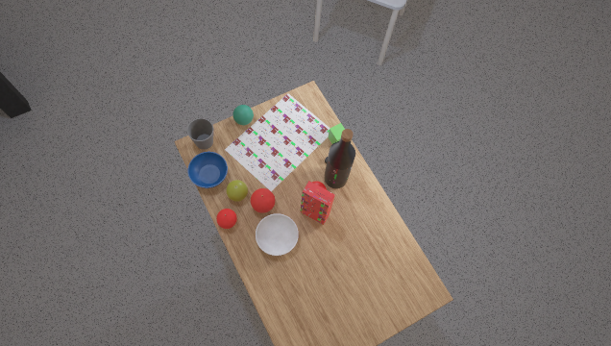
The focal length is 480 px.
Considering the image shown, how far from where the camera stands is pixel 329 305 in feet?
4.50

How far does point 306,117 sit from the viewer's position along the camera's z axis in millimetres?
1608

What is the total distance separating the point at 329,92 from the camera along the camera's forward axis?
100.19 inches

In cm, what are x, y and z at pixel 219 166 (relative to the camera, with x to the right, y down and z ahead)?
(-27.3, -2.0, 151.6)

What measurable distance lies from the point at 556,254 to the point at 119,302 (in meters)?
2.01

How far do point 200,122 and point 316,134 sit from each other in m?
0.38

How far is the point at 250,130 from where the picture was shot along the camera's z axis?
5.185 feet

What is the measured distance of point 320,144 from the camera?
5.154 feet

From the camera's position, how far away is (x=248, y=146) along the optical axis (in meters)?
1.56

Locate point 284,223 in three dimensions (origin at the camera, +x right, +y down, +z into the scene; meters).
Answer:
(-0.063, 0.153, 1.449)

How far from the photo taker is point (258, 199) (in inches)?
55.76

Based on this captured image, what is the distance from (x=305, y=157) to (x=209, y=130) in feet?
1.05

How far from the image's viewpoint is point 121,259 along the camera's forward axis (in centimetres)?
215.6

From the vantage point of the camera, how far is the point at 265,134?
1.58m

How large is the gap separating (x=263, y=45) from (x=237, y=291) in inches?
52.68

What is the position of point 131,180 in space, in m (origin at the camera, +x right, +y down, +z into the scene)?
(-0.840, 0.034, 2.305)

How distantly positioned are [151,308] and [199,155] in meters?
0.93

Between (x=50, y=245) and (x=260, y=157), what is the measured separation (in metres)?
1.25
